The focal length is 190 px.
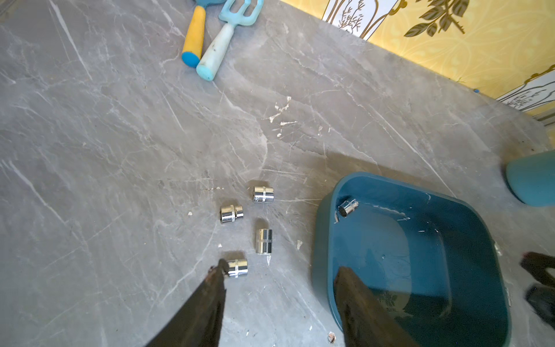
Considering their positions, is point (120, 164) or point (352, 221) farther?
point (352, 221)

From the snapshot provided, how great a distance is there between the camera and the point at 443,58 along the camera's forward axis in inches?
18.56

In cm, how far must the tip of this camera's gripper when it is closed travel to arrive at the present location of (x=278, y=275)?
15.5

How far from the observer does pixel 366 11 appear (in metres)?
0.412

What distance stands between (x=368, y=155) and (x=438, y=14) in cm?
33.6

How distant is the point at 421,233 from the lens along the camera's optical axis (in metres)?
0.304

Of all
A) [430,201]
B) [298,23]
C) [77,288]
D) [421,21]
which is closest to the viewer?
[77,288]

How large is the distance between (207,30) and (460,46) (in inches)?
21.67

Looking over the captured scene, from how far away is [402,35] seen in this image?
44.1cm

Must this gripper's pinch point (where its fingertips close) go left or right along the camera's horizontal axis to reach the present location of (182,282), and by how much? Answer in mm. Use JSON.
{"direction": "left", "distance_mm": 102}

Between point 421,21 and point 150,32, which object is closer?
point 150,32

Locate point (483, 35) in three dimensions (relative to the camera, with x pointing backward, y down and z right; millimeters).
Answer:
(-419, -271, 445)

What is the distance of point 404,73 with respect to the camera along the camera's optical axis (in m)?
0.437

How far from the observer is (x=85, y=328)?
6.90 inches

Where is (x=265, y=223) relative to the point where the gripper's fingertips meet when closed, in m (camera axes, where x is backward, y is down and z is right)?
(-0.153, 0.015, -0.017)

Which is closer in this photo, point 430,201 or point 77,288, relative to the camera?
point 77,288

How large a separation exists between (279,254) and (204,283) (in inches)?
6.84

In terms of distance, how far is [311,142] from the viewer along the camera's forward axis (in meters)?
0.306

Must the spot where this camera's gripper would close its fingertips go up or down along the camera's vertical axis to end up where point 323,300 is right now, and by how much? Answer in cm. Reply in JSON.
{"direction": "down", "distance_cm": 8.7}

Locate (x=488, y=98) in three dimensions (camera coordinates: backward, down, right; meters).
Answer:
(-0.511, -0.173, 0.555)

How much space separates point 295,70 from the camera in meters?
0.344

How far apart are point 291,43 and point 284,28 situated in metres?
0.035

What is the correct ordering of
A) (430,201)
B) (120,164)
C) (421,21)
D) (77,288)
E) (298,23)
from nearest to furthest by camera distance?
(77,288) < (120,164) < (430,201) < (298,23) < (421,21)

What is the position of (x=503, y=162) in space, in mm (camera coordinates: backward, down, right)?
(-434, -11, 506)

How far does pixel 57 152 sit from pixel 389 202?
0.418 m

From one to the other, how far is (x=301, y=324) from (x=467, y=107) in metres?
0.580

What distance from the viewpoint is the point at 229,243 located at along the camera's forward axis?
0.751 feet
